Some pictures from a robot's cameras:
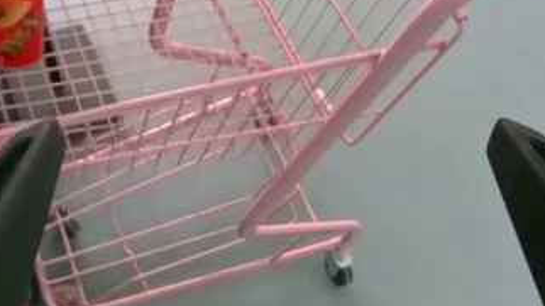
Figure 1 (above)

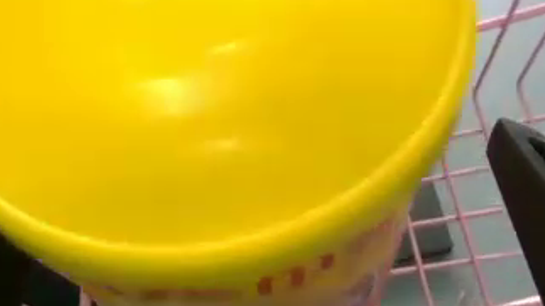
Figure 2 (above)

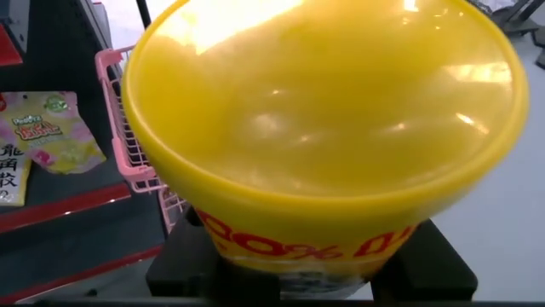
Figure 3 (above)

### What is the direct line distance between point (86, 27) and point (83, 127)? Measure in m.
0.22 m.

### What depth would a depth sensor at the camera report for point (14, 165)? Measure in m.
0.62 m.

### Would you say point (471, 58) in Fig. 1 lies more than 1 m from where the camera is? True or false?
True.

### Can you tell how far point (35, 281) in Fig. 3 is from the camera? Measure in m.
0.89 m.

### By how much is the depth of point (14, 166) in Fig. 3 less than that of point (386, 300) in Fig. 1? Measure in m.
0.56 m.

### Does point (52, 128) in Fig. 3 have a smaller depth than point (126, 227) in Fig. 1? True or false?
True.

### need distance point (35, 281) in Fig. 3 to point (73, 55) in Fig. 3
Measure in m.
0.73 m.

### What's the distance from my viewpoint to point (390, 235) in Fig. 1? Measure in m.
1.25 m.

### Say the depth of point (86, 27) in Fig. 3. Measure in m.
0.60 m.

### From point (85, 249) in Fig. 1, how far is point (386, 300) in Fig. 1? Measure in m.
0.62 m.

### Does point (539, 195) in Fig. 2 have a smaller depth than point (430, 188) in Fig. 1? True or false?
True.

